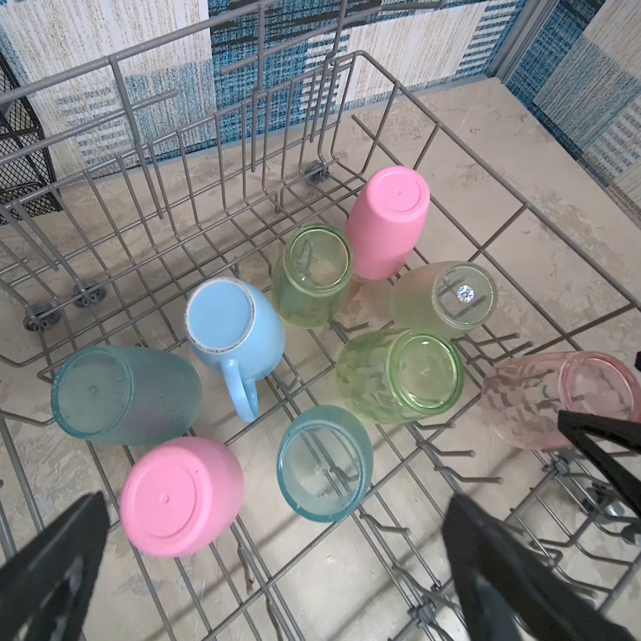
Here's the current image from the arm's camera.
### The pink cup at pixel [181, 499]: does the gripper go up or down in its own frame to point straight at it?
Down

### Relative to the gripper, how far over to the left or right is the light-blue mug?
Left: 2.9cm

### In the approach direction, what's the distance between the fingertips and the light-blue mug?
18.3cm

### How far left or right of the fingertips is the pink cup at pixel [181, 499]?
Left: 5.5cm

